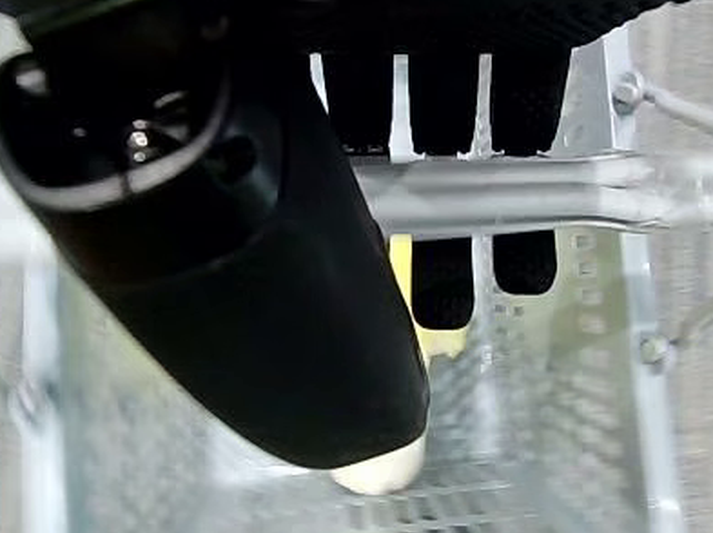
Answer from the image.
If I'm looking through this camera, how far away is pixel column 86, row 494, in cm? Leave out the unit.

24.2

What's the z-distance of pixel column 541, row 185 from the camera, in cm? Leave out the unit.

10.2

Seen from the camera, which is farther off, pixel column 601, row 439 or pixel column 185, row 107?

pixel column 601, row 439

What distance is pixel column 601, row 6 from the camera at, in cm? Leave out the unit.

6.0

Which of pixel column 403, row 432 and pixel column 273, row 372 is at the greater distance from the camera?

pixel column 403, row 432

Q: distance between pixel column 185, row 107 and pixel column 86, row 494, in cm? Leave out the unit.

23.5

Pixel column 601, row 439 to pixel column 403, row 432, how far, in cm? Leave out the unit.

22.8

